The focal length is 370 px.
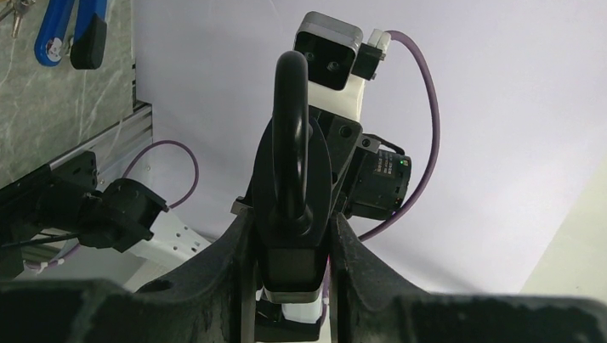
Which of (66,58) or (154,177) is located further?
(154,177)

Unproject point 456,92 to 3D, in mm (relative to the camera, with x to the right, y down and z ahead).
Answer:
(271, -140, 639)

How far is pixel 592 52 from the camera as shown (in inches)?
23.01

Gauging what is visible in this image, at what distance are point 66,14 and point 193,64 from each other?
0.251m

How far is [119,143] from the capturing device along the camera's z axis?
25.62 inches

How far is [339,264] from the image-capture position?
92 mm

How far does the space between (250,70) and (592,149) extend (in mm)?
645

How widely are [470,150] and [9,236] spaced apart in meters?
0.720

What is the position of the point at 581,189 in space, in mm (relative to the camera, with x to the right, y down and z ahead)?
(544, 36, 694)

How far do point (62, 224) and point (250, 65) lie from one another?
0.385 meters

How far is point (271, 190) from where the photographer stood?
0.113 metres

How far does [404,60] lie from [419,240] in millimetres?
386

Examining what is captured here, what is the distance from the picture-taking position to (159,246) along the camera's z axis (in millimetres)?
475

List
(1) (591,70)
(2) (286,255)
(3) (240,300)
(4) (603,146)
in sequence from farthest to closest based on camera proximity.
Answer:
1. (4) (603,146)
2. (1) (591,70)
3. (2) (286,255)
4. (3) (240,300)

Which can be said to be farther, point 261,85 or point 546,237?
point 546,237

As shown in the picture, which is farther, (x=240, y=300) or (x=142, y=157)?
(x=142, y=157)

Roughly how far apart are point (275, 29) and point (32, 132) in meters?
0.387

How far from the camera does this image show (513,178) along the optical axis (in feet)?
2.295

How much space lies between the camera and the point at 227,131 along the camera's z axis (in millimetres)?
731

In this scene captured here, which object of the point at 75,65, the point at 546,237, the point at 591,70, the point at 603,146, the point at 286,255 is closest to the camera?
the point at 286,255

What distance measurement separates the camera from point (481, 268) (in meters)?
0.802

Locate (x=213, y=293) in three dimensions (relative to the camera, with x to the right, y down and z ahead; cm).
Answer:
(-1.7, 2.3, 6.9)

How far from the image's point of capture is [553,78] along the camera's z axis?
2.000 ft
